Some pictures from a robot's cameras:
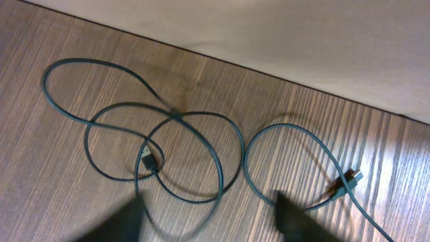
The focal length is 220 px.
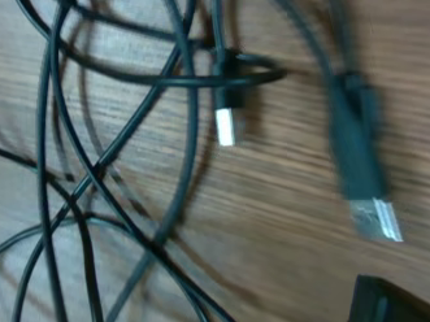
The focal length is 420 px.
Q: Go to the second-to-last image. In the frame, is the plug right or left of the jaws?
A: Left.
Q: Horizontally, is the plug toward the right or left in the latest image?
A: Right.
